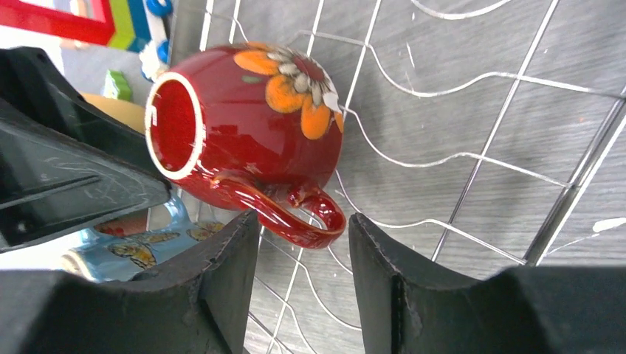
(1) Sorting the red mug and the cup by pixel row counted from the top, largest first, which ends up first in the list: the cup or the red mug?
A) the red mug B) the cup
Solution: B) the cup
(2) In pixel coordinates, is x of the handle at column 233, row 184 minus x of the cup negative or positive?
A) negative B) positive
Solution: B) positive
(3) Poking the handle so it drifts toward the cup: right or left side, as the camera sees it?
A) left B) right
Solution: B) right
